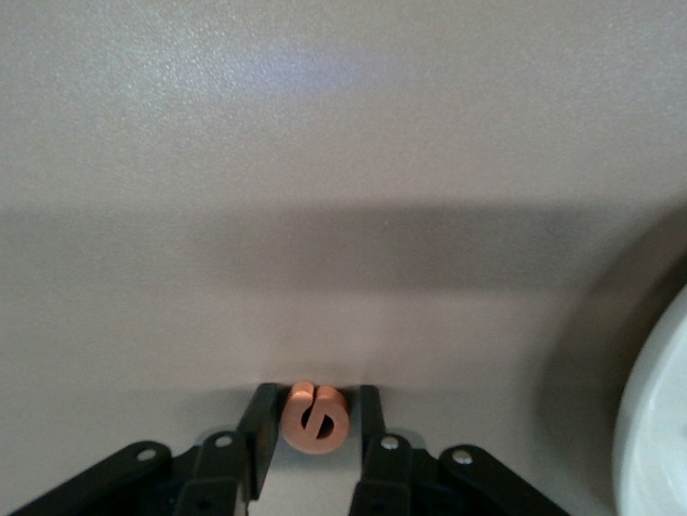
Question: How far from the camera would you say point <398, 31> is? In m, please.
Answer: 0.129 metres

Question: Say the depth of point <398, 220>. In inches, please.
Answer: 5.6 inches

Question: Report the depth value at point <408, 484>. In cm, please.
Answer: 9.7 centimetres

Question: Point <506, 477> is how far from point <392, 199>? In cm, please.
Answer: 8.6 centimetres

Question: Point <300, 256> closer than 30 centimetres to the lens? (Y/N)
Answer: Y

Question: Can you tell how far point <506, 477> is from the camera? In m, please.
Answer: 0.101 metres

